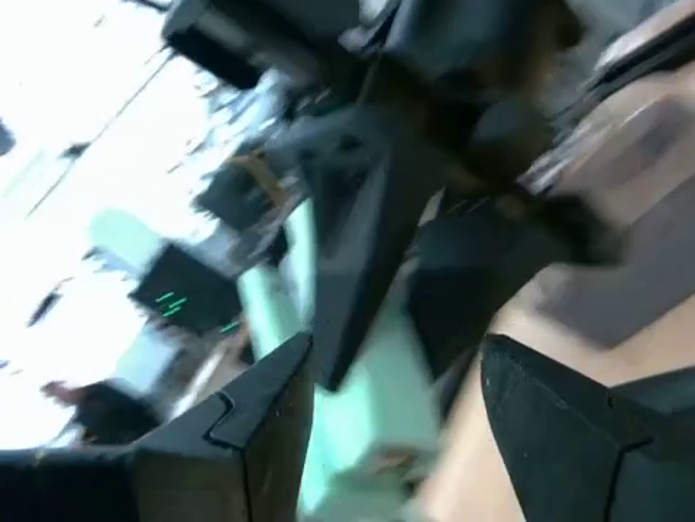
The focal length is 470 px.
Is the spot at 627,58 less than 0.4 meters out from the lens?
No.

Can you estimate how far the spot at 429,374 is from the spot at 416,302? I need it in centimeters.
Around 2.9 centimeters, point to point.

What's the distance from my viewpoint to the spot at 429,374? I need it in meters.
Close to 0.154 meters.

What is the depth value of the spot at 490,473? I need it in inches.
It's roughly 17.0 inches from the lens.

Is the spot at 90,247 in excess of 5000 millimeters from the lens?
No.

